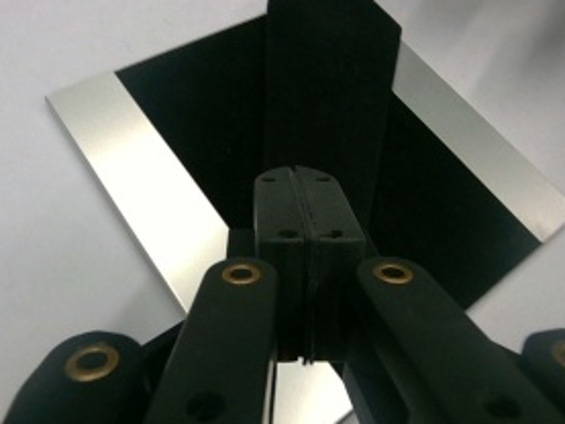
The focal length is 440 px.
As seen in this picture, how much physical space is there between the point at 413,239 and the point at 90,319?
0.12 m

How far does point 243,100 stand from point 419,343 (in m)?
0.15

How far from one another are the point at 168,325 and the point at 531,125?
0.19 m

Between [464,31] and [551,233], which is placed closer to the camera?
[551,233]

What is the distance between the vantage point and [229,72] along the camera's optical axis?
0.20 m

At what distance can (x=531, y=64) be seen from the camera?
24.0 cm

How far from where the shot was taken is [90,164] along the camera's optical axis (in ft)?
0.54

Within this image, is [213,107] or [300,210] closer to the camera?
[300,210]

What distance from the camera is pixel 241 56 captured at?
8.03 inches

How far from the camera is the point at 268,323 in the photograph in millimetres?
65

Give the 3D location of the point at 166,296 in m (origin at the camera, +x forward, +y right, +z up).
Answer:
(0.146, -0.039, -0.028)

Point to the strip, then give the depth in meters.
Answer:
(331, 72), 0.205 meters

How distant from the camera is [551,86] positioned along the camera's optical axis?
0.766 ft

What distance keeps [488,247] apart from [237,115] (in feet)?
0.38

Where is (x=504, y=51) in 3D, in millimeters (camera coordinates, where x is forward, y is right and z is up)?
(241, 117, 85)

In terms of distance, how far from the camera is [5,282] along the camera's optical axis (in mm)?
139

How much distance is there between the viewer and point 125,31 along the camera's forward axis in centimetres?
20.0

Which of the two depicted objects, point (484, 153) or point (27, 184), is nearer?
point (27, 184)
